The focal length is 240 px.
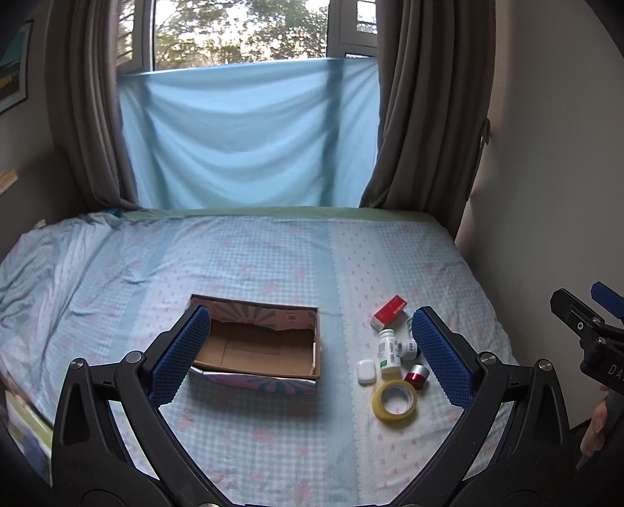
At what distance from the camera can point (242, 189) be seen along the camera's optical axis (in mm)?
1176

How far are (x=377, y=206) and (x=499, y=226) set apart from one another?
554mm

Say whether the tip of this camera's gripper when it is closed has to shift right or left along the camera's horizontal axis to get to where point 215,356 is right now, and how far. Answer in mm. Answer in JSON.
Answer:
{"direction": "left", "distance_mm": 237}

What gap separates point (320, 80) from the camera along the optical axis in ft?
2.847

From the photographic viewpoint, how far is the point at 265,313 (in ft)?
1.766

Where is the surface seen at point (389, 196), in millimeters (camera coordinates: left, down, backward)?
(-333, -180, -994)

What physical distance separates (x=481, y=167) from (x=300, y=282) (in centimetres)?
90.9

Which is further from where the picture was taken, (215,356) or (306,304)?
(306,304)

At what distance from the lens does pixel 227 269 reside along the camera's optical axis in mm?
725

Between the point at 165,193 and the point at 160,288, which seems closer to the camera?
the point at 160,288

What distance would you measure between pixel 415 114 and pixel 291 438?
1033 millimetres

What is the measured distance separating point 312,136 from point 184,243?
0.718 m

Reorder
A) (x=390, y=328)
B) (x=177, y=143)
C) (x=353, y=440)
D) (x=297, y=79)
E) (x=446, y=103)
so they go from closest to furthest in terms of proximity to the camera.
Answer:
1. (x=353, y=440)
2. (x=390, y=328)
3. (x=446, y=103)
4. (x=297, y=79)
5. (x=177, y=143)

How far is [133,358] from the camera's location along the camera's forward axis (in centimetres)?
6.2

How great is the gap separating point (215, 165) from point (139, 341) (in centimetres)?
87.7

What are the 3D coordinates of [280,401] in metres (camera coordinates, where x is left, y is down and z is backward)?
(0.071, 0.357, -0.435)

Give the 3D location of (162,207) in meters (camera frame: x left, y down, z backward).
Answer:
(0.890, -0.182, -1.221)

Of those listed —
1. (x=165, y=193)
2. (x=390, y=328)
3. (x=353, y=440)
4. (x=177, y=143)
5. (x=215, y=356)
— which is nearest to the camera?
(x=353, y=440)

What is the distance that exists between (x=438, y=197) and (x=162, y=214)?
1.291 meters

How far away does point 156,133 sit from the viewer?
943mm

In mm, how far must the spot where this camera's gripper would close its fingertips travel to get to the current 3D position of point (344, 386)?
461

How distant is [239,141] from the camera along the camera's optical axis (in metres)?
1.024

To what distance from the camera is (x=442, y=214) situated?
3.431 feet

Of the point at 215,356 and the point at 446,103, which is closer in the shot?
the point at 215,356

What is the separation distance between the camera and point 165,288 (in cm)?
64.5

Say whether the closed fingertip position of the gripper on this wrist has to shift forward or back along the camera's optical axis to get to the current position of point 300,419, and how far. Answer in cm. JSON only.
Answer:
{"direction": "forward", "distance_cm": 27.4}

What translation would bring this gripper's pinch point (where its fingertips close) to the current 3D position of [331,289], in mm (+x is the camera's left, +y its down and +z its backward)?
(-55, 115, -554)
